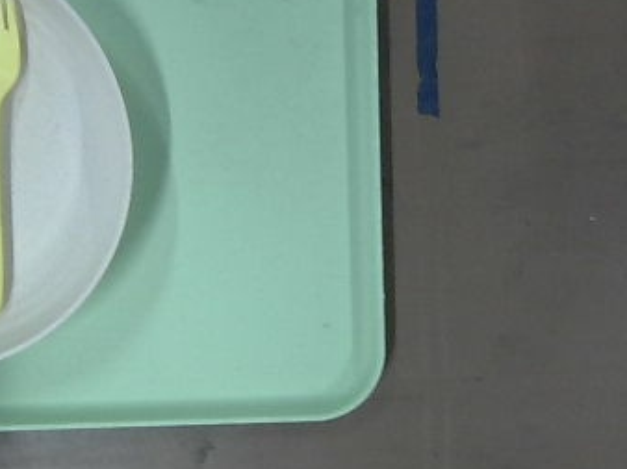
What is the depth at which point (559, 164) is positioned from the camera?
0.420 m

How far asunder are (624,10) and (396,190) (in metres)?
0.136

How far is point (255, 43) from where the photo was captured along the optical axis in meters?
0.410

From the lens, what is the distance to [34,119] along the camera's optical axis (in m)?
0.405

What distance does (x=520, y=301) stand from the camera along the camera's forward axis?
0.424 metres

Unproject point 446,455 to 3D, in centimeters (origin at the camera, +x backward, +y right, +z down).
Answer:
(-42.9, 6.6, 11.0)

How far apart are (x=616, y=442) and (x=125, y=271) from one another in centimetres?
25.8

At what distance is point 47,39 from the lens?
40.1 centimetres

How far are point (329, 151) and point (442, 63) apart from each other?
0.067m

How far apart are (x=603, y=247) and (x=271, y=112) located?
174 mm

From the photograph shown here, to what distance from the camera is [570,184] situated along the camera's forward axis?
421 millimetres

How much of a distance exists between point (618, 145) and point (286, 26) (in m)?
0.168

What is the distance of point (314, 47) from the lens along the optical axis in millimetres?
411

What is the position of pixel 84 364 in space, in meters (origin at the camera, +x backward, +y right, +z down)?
(-0.417, -0.113, 0.064)

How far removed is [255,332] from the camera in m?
0.419

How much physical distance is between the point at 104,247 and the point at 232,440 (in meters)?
0.115

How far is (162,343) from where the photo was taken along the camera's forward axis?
418 millimetres

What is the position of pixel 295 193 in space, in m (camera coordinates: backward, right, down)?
(-0.415, -0.009, -0.019)
